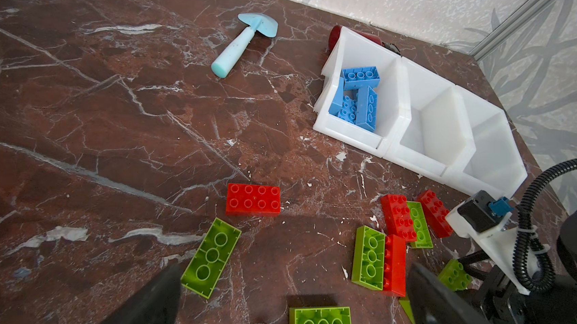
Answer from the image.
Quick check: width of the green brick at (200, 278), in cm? 3.2 cm
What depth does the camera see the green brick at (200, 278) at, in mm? 221 mm
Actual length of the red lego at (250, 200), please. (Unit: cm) 6.3 cm
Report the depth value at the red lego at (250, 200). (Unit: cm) 26.5 cm
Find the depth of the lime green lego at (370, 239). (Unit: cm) 30.2 cm
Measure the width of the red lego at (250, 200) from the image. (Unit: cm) 3.3 cm
